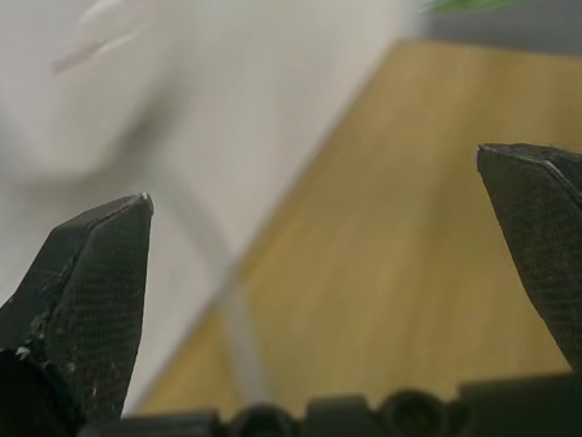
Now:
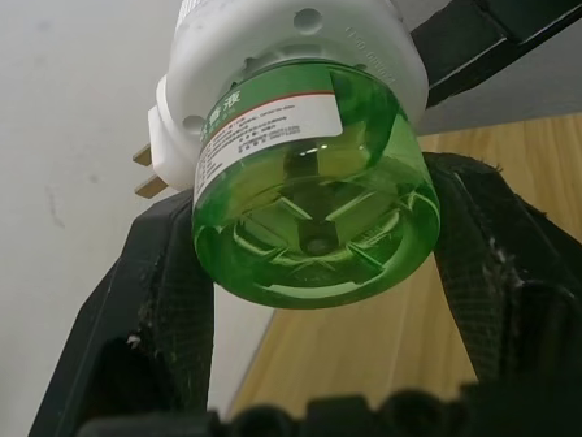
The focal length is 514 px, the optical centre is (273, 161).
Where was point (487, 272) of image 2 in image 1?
on the gripper
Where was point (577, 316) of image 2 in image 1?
on the gripper
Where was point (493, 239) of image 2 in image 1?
on the gripper
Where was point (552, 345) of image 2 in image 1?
on the gripper
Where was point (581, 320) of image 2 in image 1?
on the gripper
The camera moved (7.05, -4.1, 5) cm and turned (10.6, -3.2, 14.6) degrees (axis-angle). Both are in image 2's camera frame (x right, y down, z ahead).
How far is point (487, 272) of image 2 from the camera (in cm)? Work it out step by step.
In image 1: it moves with the camera, so can't triangulate
Depth by eye ≈ 6.8 cm
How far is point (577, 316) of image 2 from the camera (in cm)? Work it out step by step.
In image 1: it moves with the camera, so can't triangulate
Depth by eye ≈ 6.1 cm
